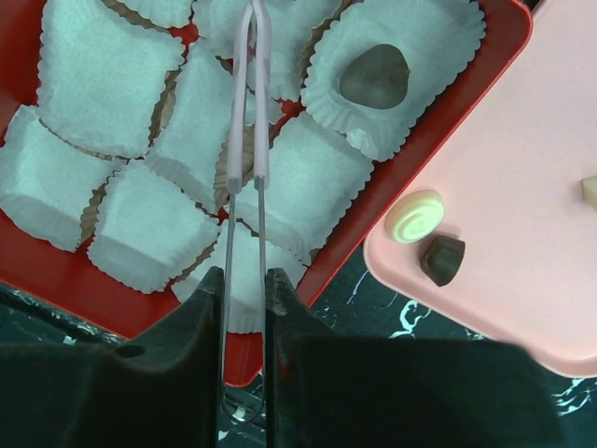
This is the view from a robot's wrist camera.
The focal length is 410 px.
Query: Measure the point at column 268, row 258 to the point at column 208, row 74, straight line. Report lengths in cm. Just the number.
Result: 12.1
Query: Tell me how far into the scene the point at column 19, row 202 sits, measured from the camera. Report lengths in cm. Just the number.
Result: 25.7
Query: What's the depth of the point at column 396, row 262 in this frame? Report lengths in cm. Just the number.
Result: 28.0
